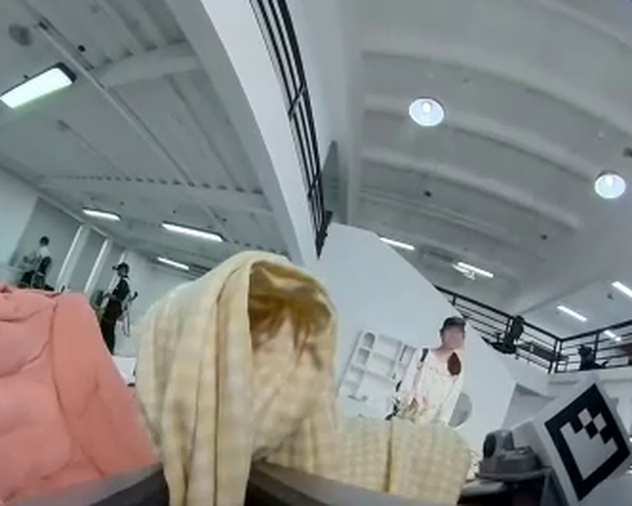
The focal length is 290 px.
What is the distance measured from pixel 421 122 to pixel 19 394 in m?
5.738

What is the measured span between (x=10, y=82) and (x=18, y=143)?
6.143 ft

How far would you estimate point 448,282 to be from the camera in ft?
27.362

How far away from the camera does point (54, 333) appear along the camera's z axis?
1.836ft

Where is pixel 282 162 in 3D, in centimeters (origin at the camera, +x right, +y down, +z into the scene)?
(-27.2, -82.7, 269.2)

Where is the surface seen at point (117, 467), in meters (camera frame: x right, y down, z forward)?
(-0.483, 0.557, 0.482)

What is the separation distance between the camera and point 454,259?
8509 millimetres

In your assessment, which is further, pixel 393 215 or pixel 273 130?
pixel 393 215

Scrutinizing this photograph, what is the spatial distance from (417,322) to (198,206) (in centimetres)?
405.1

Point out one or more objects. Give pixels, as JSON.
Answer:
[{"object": "cloth", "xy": [225, 409]}]

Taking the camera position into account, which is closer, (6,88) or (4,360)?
(4,360)

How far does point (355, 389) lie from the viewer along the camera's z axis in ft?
14.634

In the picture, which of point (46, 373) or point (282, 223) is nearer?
point (46, 373)

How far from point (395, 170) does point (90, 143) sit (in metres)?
6.117

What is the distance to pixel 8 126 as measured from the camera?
8.514 feet

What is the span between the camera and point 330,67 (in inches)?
158.96

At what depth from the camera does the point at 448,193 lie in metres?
7.110

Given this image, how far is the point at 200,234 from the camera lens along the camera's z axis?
15.030 ft
